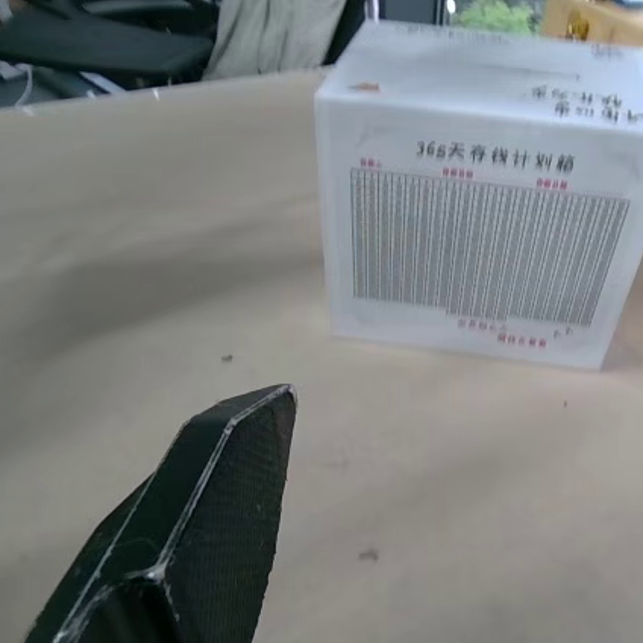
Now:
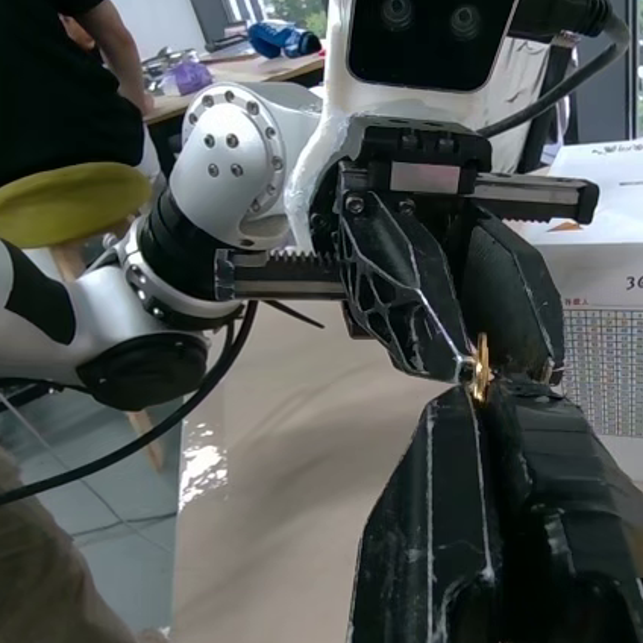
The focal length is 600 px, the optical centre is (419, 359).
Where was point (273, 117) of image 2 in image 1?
out of view
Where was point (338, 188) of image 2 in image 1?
out of view
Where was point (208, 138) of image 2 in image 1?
out of view
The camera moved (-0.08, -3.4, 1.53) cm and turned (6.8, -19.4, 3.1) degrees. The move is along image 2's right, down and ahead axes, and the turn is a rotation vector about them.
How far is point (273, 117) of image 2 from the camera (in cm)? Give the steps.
Match in image 1: out of view, so can't triangulate
Depth ≈ 24.1 cm
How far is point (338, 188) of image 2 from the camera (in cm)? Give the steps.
Match in image 1: out of view, so can't triangulate
Depth ≈ 15.6 cm
